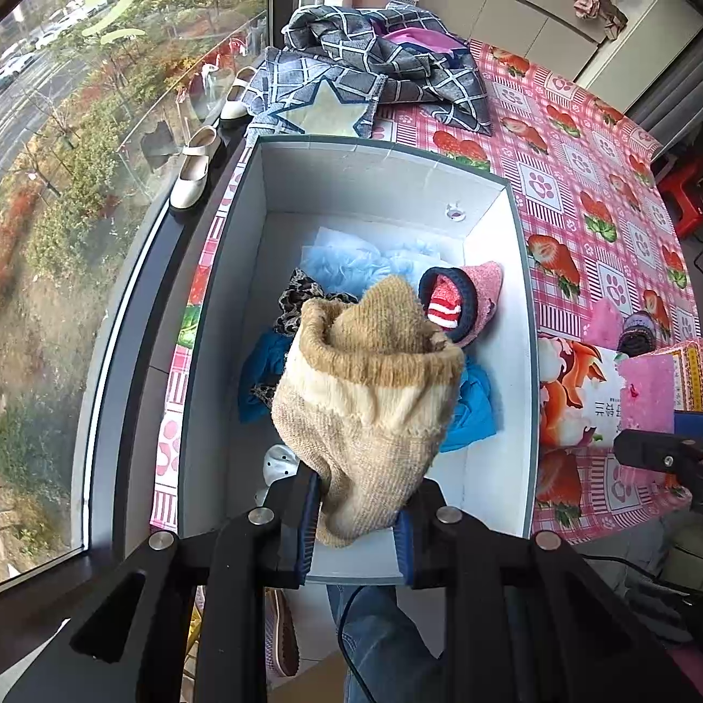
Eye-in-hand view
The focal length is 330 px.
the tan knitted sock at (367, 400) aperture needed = 5 cm
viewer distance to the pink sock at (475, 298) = 21 cm
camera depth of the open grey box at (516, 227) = 21 cm
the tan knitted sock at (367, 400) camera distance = 8 cm
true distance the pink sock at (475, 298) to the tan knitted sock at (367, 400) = 17 cm
